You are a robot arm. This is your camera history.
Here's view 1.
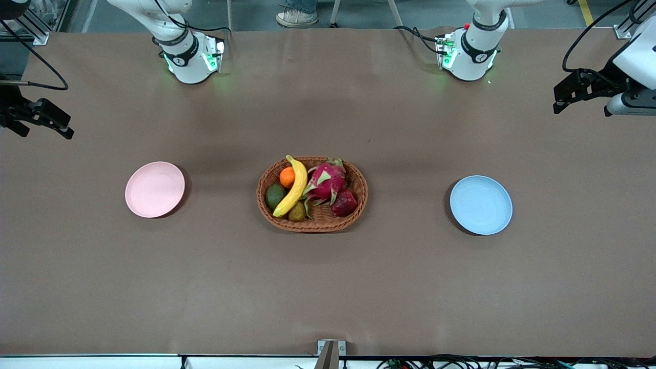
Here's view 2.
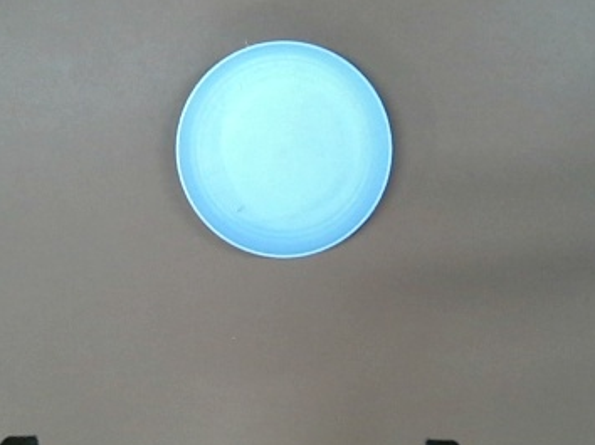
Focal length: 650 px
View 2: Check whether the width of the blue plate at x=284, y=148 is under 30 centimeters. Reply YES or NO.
YES
